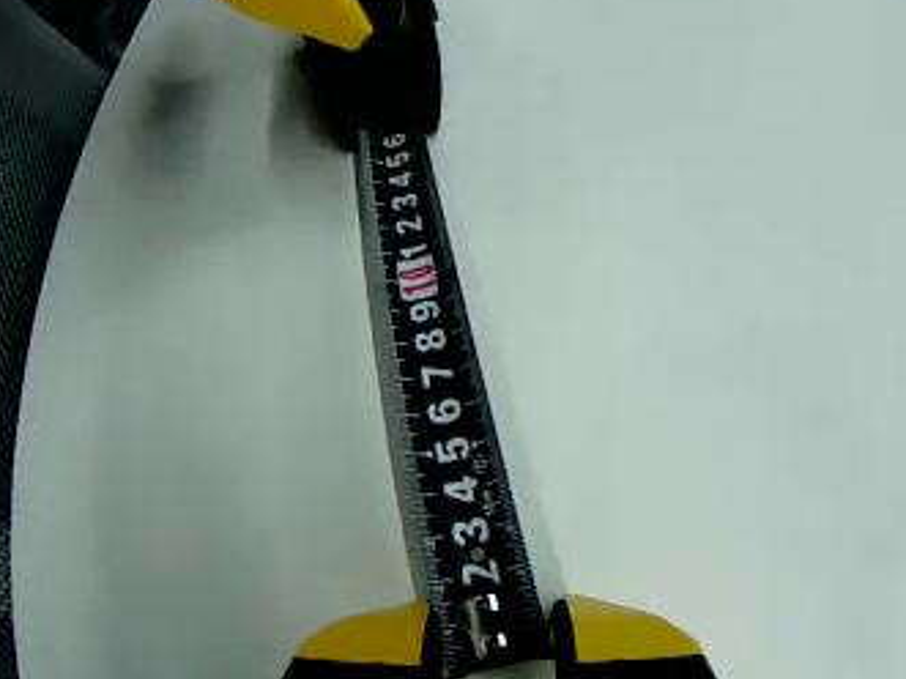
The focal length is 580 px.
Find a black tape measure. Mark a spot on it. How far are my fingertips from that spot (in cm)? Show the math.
Where the fingertips would meet: pixel (519, 593), depth ≈ 12.5 cm
Black tape measure: pixel (458, 513), depth ≈ 12.2 cm
Forward = object depth − fingertip depth = 12.2 − 12.5 = -0.3 cm
Right of the fingertips ≈ -1.4 cm
Down from the fingertips ≈ -2.1 cm
Distance = √(forward² + right² + down²) = √((-0.3)² + (-1.4)² + (-2.1)²) = 2.5 cm
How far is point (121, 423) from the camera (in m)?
0.149
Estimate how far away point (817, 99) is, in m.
0.214
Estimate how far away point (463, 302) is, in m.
0.153
